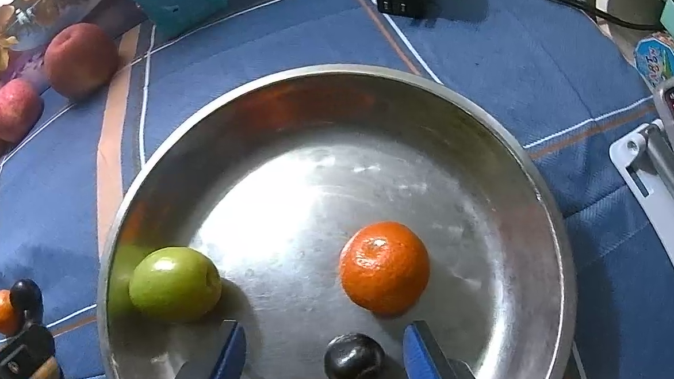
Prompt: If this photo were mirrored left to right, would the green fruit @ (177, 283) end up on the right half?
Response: yes

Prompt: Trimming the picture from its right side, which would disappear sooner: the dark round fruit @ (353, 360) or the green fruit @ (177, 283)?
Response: the dark round fruit

